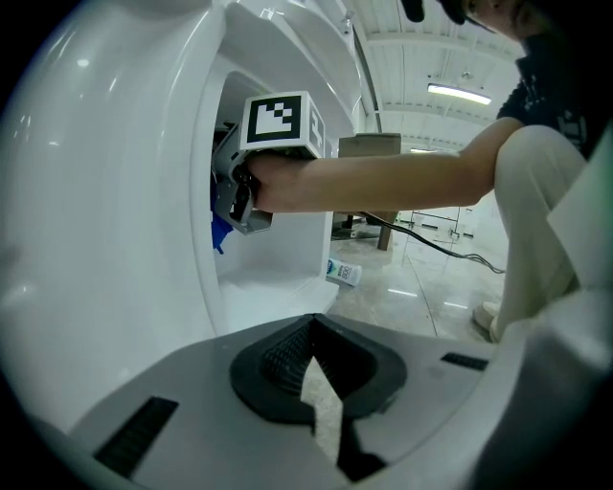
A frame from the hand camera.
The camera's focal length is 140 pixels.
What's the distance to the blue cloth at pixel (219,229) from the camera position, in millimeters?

178

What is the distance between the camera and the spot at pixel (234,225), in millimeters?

160

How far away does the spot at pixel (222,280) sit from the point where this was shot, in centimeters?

26.5

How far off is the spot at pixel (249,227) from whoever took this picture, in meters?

0.170

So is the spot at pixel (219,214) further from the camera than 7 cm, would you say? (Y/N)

Y

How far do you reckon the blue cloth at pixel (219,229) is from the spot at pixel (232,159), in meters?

0.097

